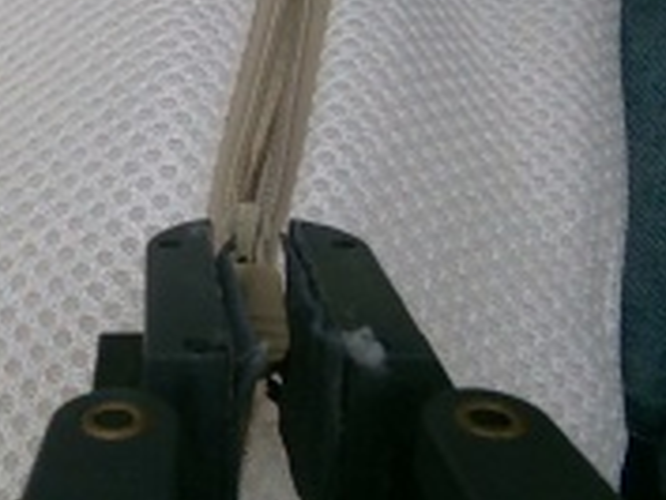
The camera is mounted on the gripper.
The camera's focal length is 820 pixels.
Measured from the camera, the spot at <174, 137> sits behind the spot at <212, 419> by 7.7 cm.
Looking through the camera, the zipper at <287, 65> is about 16.3 cm away.
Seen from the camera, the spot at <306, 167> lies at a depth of 14.7 cm.
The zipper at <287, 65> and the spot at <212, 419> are 10.0 cm apart.
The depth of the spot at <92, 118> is 15.6 cm.
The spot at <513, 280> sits 15.7 cm from the camera.
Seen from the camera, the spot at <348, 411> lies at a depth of 7.7 cm.
